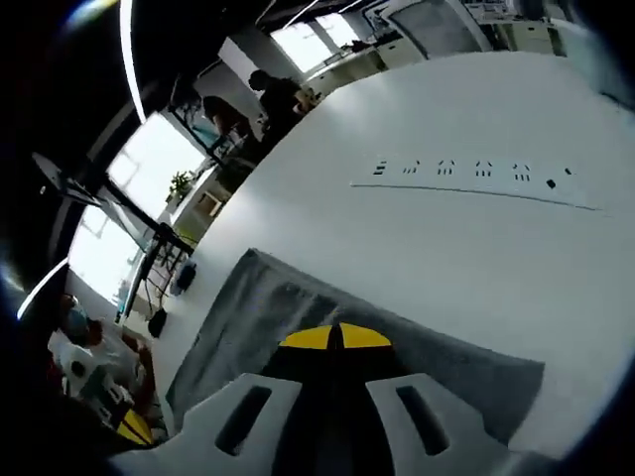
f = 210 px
In camera coordinates, the spot at pixel [190, 326] has a depth of 0.293 m.
In camera coordinates, the spot at pixel [486, 334] has a depth of 0.091 m.
From the lens, the spot at pixel [309, 326] is about 0.167 m away.
The depth offset of the spot at pixel [198, 175] relative to the spot at pixel [271, 403] is 2.572 m.
In camera coordinates, the spot at pixel [274, 161] has a depth of 0.536 m.
The estimated depth of the spot at pixel [168, 308] from the camera is 0.418 m.
